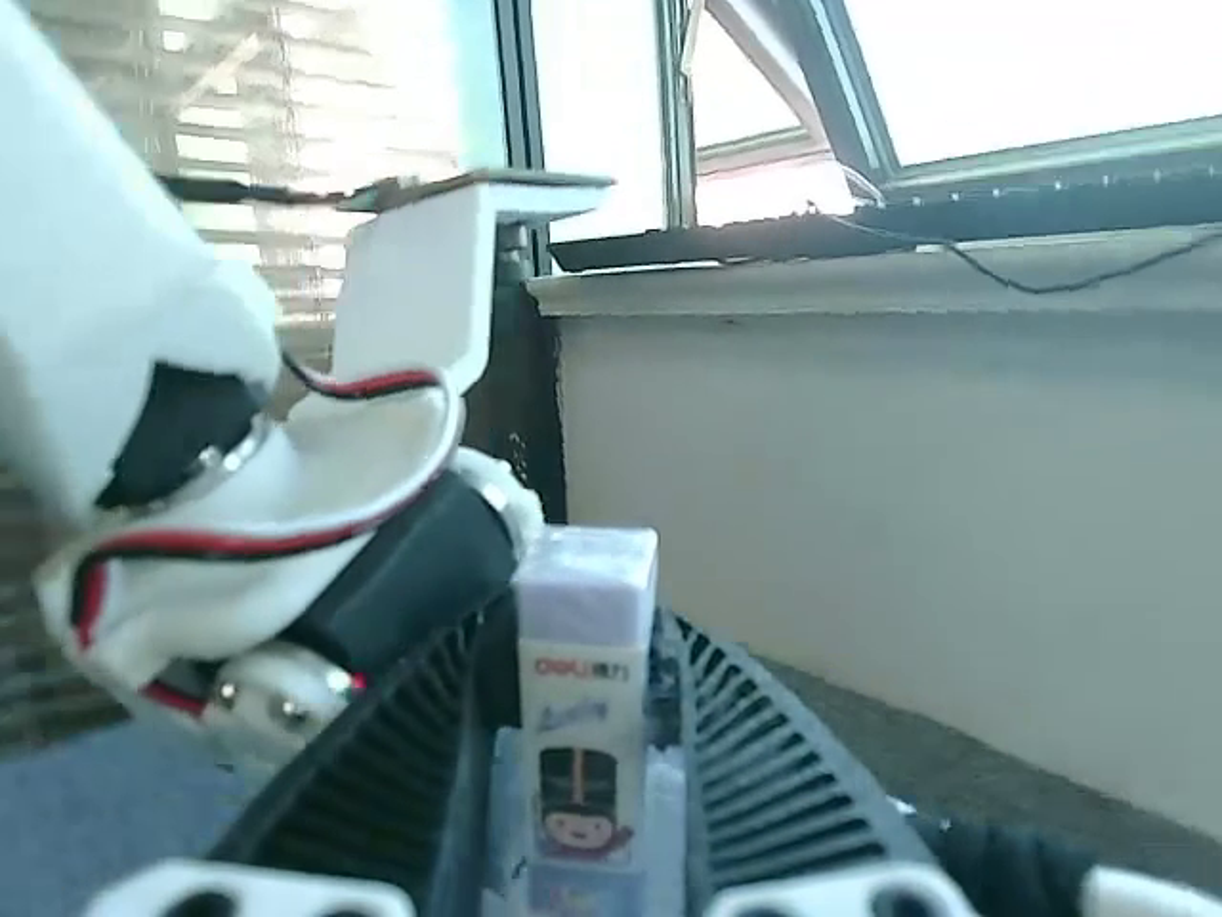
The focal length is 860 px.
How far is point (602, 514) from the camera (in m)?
0.73
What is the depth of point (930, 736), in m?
0.47
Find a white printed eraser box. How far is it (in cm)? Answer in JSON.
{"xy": [587, 581], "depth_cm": 10.8}
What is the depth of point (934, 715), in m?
0.51
